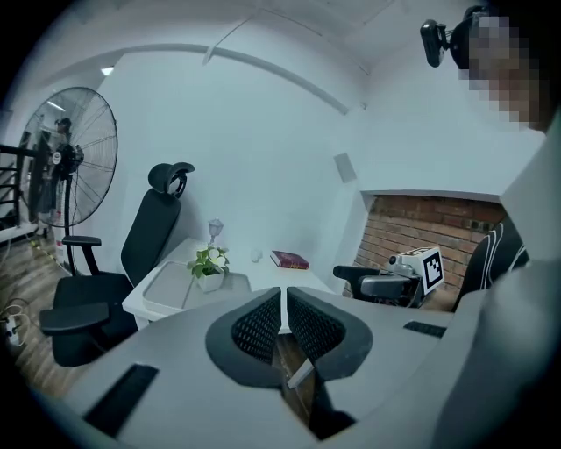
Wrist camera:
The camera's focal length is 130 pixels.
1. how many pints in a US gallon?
8 pints
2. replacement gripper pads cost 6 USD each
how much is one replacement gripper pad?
6 USD each
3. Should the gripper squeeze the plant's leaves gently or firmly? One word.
Gently
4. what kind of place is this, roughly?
It's an indoor room with white walls, a white table and office-style chairs.
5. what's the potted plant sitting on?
a tray on the white table
6. Camera-to-spot at (273,123) range, in centimetres?
Around 76.9 cm.
